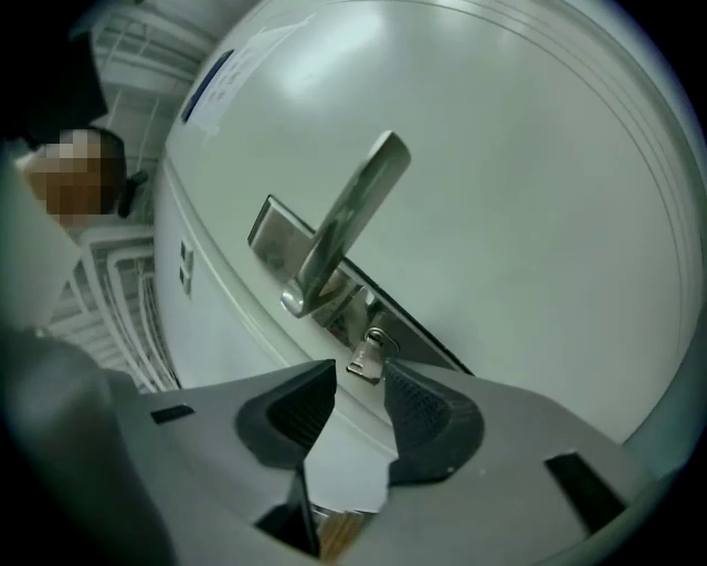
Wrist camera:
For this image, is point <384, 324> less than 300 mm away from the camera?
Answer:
yes
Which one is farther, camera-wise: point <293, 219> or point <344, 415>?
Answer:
point <344, 415>
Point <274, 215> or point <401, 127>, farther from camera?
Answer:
point <274, 215>
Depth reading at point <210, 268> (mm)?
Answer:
approximately 293 mm
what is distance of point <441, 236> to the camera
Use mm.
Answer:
approximately 129 mm
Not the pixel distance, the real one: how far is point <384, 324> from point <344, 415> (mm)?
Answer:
approximately 228 mm
